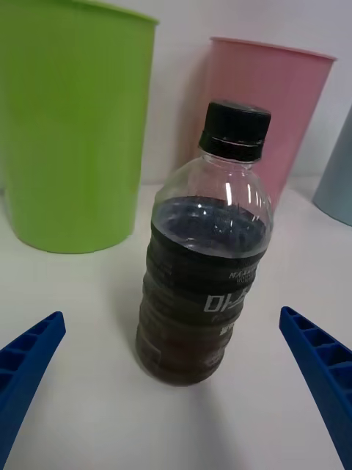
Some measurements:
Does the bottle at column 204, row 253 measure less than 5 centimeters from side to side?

No.

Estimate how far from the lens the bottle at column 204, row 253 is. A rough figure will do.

The bottle at column 204, row 253 appears at a camera distance of 14 centimeters.

